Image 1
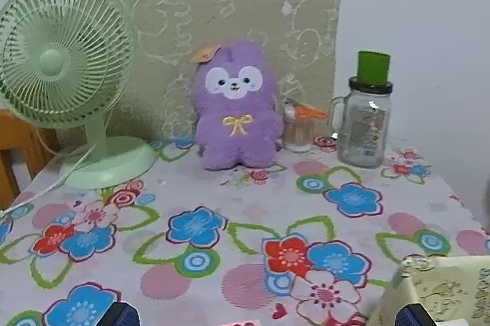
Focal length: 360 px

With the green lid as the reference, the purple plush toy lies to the left in the picture.
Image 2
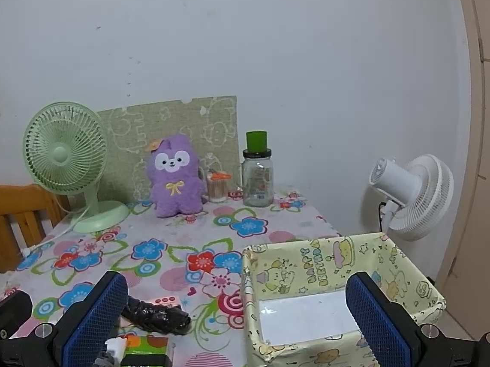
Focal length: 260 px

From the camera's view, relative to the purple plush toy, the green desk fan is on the left.
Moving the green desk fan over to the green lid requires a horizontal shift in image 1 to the right.
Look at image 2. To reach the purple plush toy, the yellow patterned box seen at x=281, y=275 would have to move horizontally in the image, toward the left.
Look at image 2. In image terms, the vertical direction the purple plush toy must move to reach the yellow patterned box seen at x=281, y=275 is down.
